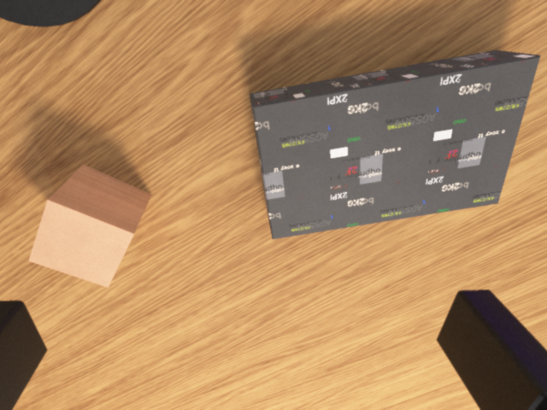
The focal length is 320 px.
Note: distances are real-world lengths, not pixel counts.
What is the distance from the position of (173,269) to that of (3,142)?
0.14 metres

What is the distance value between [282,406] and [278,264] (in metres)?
0.21

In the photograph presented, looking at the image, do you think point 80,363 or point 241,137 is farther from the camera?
point 80,363

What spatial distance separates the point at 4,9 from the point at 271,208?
0.17 metres

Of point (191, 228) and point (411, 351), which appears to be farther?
point (411, 351)

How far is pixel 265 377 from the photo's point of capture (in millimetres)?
332

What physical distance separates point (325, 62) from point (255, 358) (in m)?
0.27

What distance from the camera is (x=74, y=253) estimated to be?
0.564 ft

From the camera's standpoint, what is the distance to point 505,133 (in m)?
0.18

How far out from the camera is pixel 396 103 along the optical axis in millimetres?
166

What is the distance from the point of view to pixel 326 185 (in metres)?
0.19

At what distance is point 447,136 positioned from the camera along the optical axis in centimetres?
17.9

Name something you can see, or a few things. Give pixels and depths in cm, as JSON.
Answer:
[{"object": "cube", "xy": [89, 225], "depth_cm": 16.4}, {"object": "box", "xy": [391, 141], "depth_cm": 17.7}]

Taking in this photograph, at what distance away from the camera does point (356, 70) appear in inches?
7.33

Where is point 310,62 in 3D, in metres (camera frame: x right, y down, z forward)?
(0.020, -0.080, 0.181)

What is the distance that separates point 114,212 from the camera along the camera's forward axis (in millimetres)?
175

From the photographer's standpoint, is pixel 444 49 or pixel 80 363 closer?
pixel 444 49

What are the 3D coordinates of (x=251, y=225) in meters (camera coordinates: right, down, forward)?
(-0.017, 0.016, 0.232)
